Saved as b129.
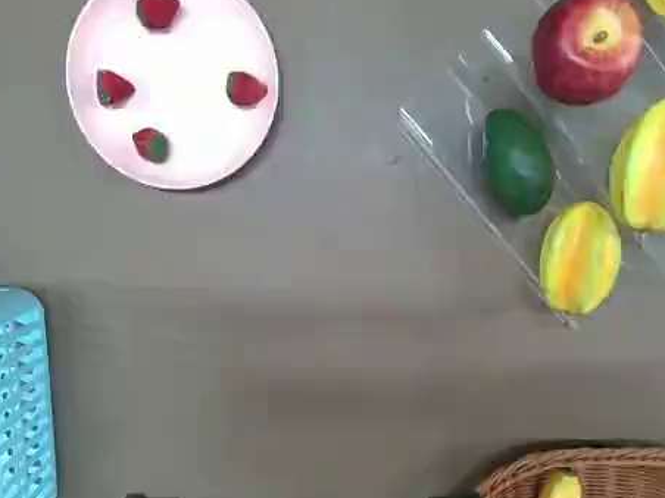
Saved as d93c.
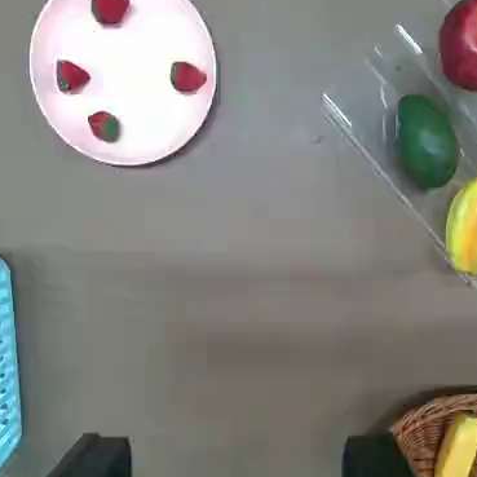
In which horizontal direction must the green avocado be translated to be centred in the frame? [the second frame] Left
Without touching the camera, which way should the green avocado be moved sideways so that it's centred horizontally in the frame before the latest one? Left
